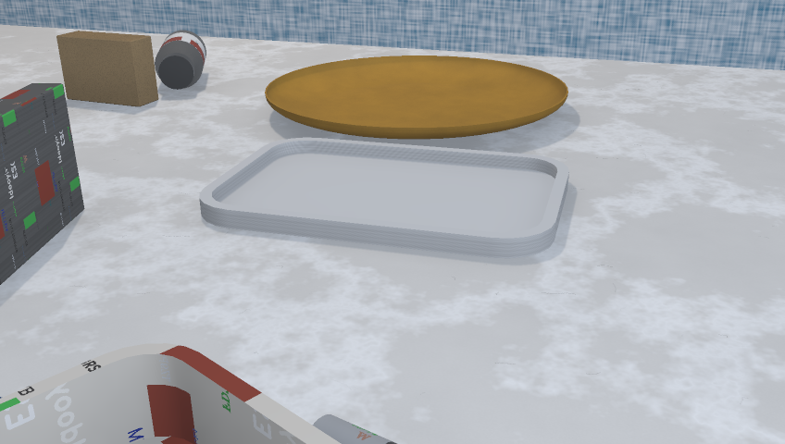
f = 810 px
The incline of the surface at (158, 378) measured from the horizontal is 90°.
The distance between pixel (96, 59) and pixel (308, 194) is 30.9 cm.
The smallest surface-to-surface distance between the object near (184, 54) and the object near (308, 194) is 19.9 cm.
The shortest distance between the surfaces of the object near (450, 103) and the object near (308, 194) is 0.7 cm.
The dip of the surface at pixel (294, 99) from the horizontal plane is 16°.
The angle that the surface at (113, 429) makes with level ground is 90°.
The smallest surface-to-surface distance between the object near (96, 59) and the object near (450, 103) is 10.6 cm.
